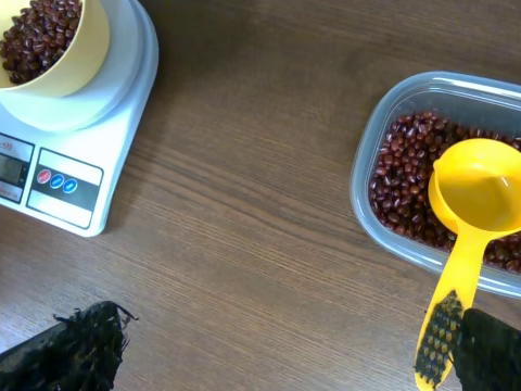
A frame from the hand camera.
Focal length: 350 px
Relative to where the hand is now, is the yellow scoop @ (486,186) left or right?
right
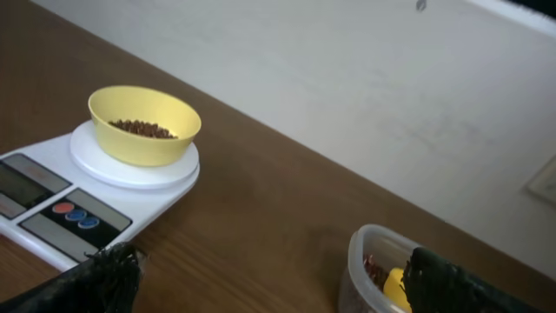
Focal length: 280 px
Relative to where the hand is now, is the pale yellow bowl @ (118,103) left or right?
left
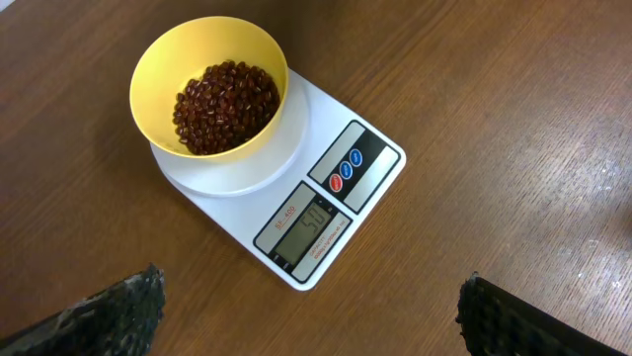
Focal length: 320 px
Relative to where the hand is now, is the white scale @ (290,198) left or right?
left
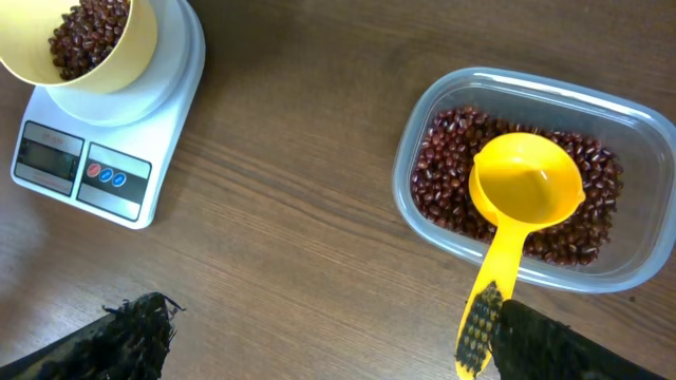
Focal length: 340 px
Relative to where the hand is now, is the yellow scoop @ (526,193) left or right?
right
